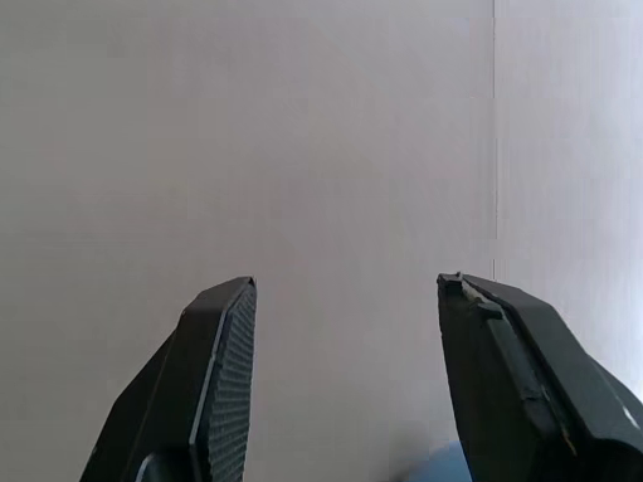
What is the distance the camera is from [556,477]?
61mm

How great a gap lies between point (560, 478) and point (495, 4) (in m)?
0.27

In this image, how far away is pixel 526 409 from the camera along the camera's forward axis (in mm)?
63

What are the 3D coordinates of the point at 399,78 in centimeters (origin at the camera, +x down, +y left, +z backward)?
(-7.6, -3.6, -23.2)

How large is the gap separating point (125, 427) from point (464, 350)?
2.11 inches

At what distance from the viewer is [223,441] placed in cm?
6.7

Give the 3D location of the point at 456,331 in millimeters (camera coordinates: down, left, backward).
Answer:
(16, -24, -88)

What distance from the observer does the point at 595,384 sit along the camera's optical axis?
63 millimetres

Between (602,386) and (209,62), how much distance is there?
0.15 metres

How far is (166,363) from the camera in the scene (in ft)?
0.23

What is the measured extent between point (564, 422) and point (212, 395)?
0.143 ft

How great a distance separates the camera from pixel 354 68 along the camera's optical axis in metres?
0.21

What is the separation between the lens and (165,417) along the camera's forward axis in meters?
0.06

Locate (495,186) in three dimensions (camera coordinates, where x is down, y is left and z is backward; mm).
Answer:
(-32, -102, -295)

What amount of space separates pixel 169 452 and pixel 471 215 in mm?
252

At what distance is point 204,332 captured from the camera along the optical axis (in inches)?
2.86

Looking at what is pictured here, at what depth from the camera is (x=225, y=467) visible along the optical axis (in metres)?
0.07
